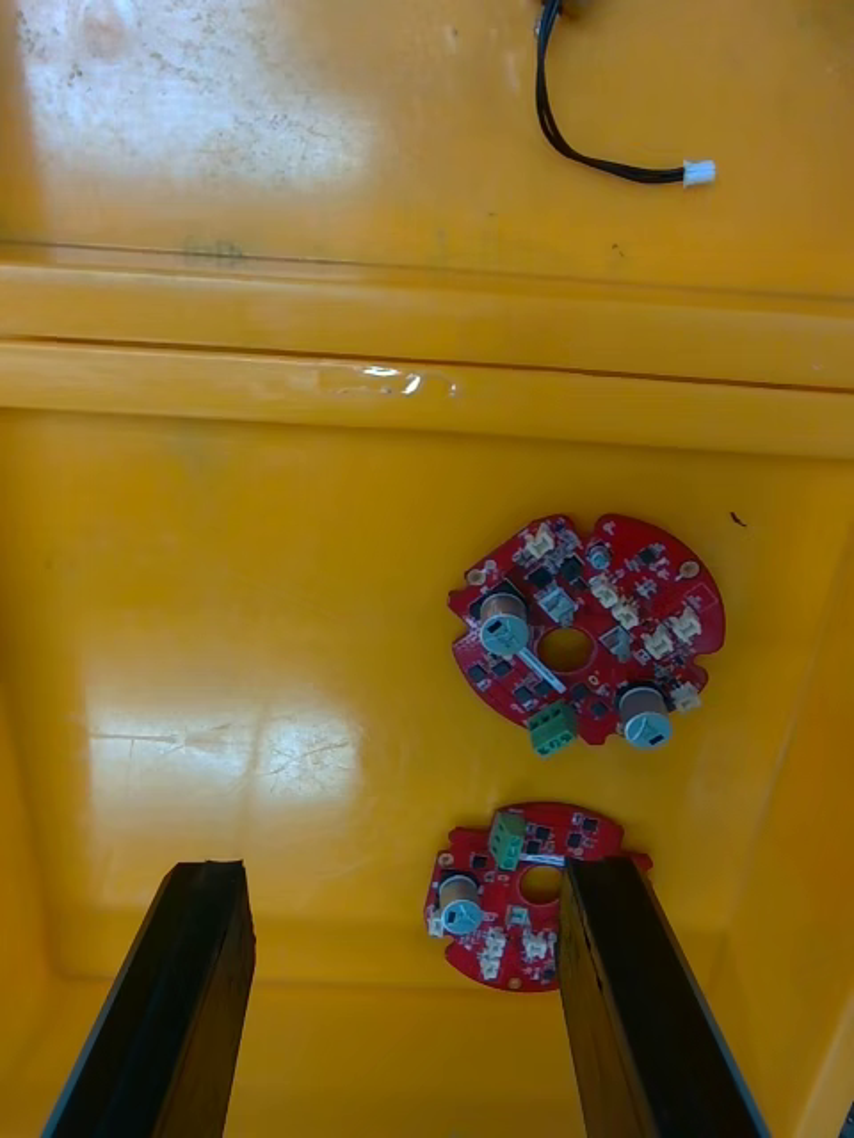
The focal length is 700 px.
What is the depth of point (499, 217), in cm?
20.3
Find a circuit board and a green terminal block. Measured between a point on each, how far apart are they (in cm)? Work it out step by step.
Circuit board: at (639, 601), depth ≈ 23.3 cm
Green terminal block: at (550, 729), depth ≈ 25.1 cm
Gap in the image plane ≈ 5.4 cm
Depth gap = 25.1 − 23.3 = 1.8 cm
Total distance = √(gap in the image plane² + depth gap²) = √(5.4² + 1.8²) = 5.7 cm
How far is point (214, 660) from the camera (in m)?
0.26
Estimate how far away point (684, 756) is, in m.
0.27
